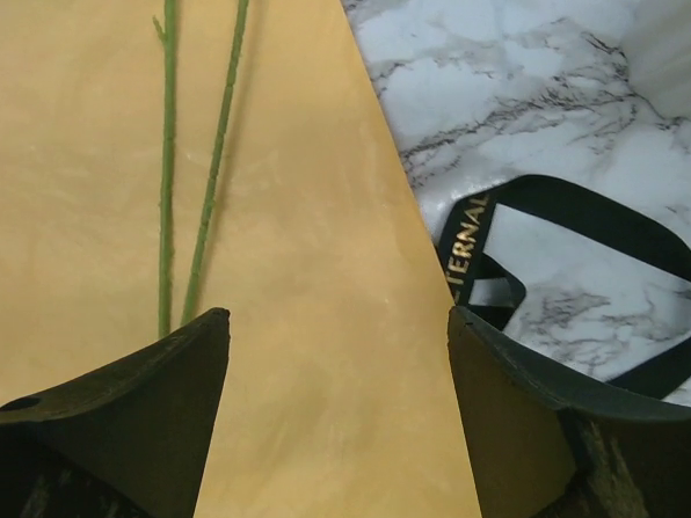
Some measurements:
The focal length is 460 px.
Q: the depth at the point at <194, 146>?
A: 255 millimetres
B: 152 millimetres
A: A
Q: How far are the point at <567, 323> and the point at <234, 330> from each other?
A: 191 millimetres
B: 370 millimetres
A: A
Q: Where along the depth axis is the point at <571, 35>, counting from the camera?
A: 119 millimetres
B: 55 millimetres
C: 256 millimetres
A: C
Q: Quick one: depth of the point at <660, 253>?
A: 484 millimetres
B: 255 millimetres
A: B
